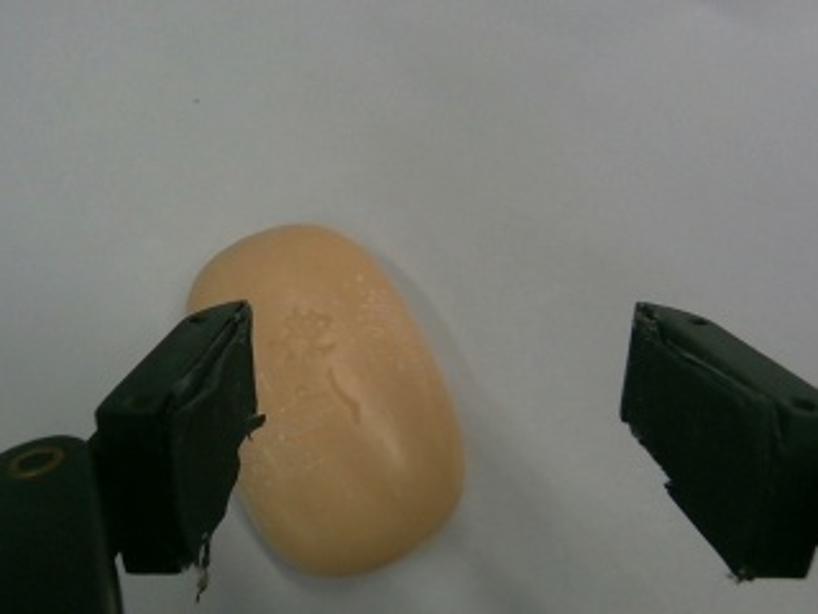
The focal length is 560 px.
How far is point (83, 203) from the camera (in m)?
0.178
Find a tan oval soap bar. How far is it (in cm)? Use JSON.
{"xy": [354, 456], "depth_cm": 12.8}
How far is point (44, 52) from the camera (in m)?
0.199
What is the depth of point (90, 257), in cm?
17.1
